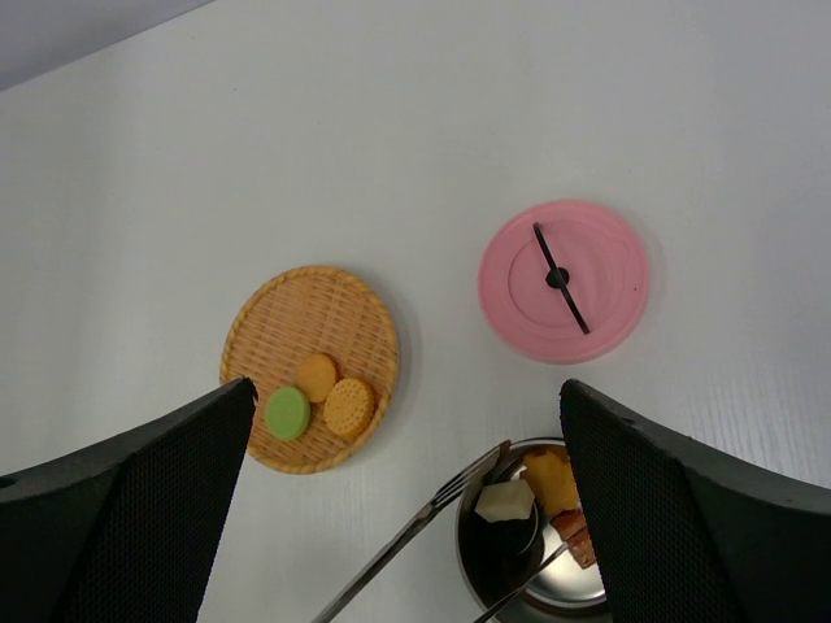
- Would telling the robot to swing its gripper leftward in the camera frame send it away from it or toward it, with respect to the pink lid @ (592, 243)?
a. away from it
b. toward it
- a
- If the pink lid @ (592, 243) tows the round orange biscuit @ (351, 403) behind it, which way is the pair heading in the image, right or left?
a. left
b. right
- b
